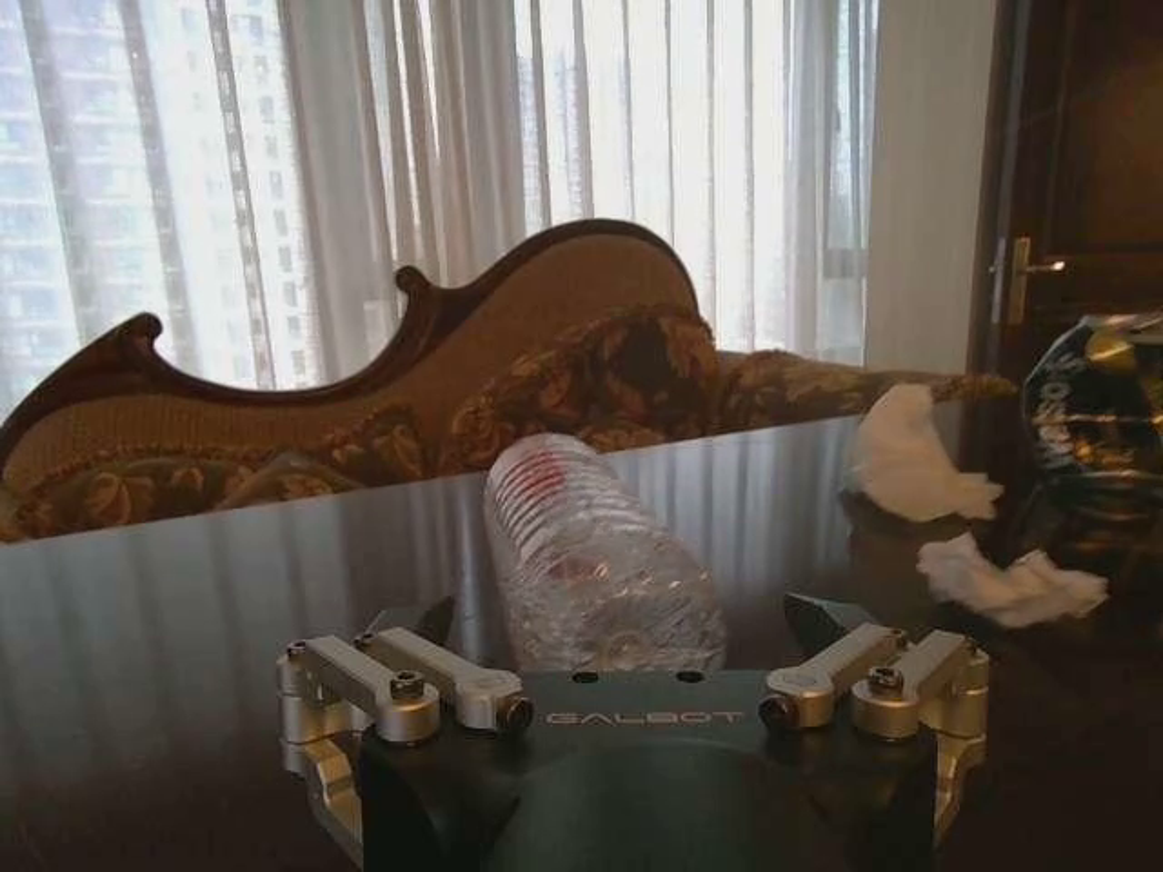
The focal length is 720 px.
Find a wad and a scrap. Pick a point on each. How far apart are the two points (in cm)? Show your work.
Wad: at (907, 460), depth: about 40.5 cm
Scrap: at (1011, 584), depth: about 27.0 cm
Difference across the image: about 4.9 cm
Depth difference = 40.5 - 27.0 = 13.5 cm
Total distance = sqrt(difference across the image^2 + depth difference^2) = sqrt(4.9^2 + 13.5^2) = 14.4 cm
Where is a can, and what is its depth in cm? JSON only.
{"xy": [1091, 411], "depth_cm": 42.5}
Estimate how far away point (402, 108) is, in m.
2.186
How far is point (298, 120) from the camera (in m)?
2.056
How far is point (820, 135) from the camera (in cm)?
292.2
